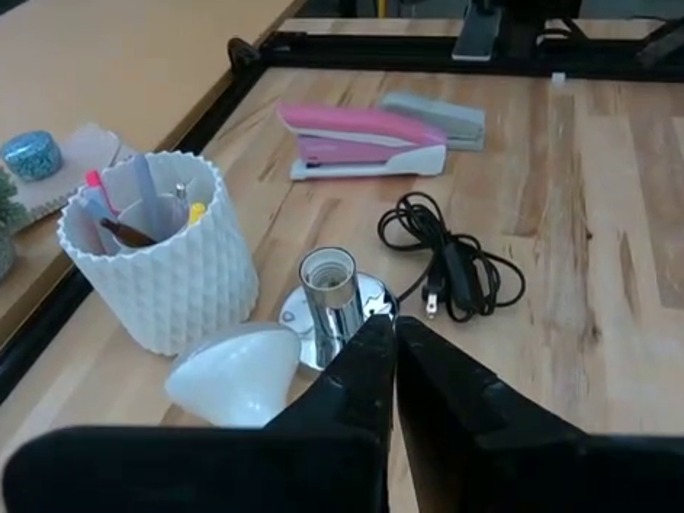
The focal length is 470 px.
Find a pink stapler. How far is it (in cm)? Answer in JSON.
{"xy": [357, 143], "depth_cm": 48.5}
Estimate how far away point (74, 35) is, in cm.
93.9
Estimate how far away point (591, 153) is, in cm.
49.9
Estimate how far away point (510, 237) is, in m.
0.433
